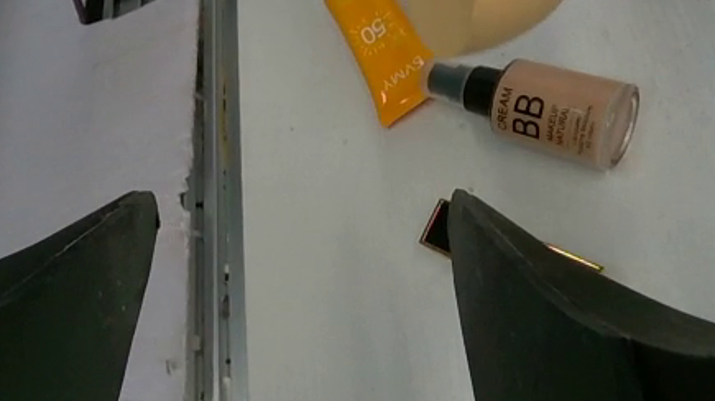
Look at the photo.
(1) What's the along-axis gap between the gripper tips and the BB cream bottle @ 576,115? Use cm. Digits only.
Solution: 8.8
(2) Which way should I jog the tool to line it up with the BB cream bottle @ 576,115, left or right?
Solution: right
